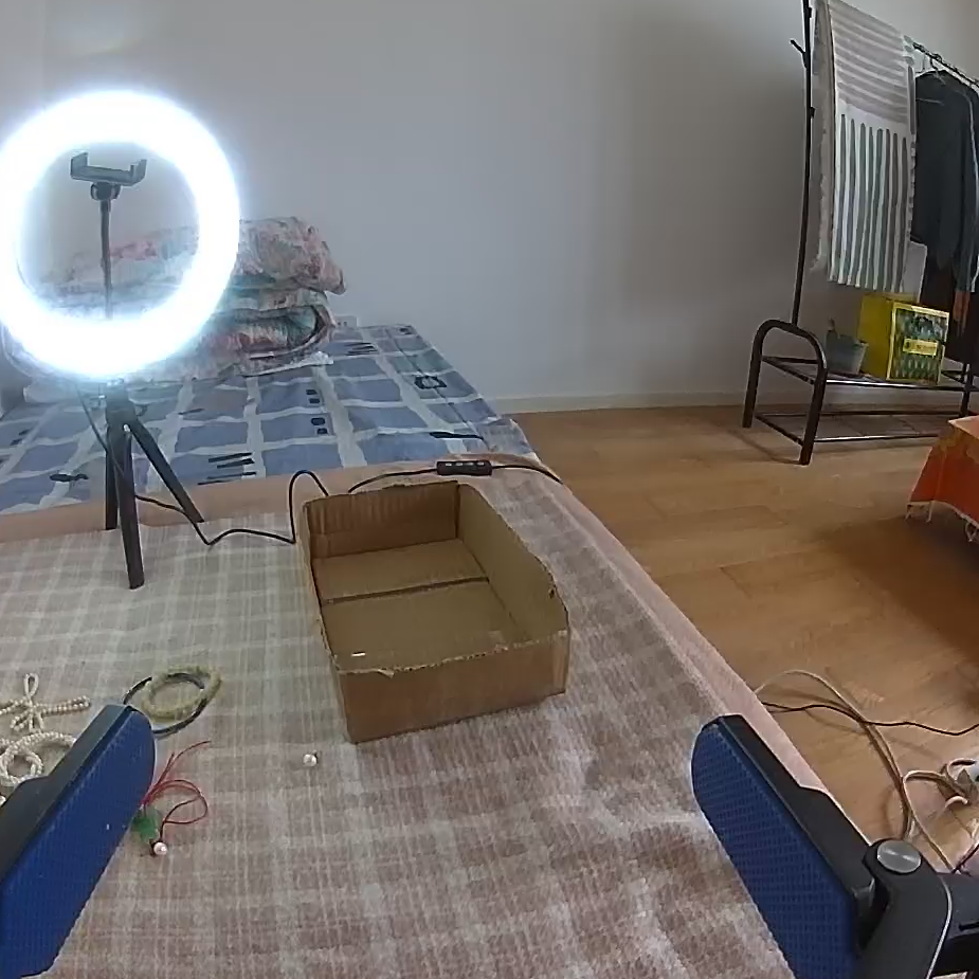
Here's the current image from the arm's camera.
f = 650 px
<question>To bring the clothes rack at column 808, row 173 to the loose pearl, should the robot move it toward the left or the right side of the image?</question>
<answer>left</answer>
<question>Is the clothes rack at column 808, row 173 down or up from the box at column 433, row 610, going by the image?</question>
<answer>up</answer>
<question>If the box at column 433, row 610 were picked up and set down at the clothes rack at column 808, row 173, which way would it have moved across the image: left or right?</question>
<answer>right</answer>
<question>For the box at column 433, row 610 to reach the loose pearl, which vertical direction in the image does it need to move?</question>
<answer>down</answer>
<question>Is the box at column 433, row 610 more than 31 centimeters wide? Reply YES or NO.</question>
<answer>NO</answer>
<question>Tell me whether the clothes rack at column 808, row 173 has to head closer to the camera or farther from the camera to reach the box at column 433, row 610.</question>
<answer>closer</answer>
